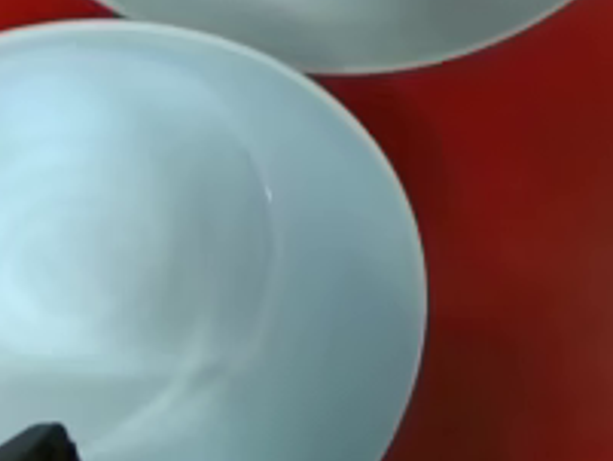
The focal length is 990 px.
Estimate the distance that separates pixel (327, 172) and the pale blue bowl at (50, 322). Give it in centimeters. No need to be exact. Somewhere around 7 centimeters.
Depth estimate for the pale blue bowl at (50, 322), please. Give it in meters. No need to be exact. About 0.22 meters.
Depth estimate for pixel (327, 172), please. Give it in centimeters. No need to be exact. Roughly 19 centimeters.
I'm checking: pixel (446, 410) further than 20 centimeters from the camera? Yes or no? Yes.
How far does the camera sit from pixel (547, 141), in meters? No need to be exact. Around 0.25 meters.
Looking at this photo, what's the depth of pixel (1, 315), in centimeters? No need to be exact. Pixel (1, 315) sits about 21 centimeters away.
